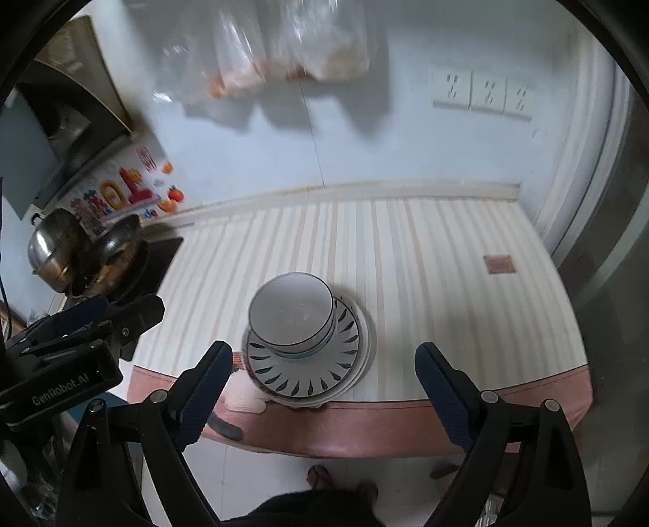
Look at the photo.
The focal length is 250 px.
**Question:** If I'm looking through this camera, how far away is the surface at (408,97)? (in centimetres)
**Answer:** 42.2 cm.

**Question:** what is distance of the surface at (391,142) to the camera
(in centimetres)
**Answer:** 52.3 cm.

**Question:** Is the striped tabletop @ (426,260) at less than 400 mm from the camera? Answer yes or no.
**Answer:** No.

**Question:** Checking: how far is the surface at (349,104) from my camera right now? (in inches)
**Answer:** 17.9 in.

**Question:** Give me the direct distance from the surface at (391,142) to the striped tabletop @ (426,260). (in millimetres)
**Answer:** 294 mm.

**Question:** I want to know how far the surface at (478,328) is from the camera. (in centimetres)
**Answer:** 39.6 cm.

